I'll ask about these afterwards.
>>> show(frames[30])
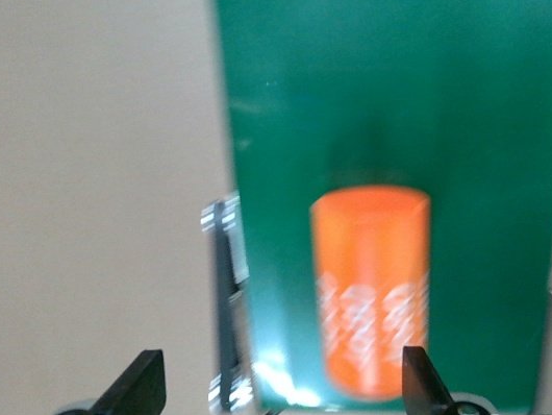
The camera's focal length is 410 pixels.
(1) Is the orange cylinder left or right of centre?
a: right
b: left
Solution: a
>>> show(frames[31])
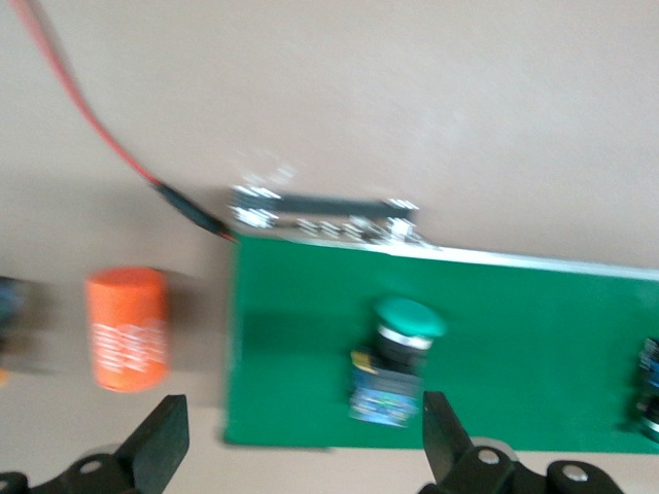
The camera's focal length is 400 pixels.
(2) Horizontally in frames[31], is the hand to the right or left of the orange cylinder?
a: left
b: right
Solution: b
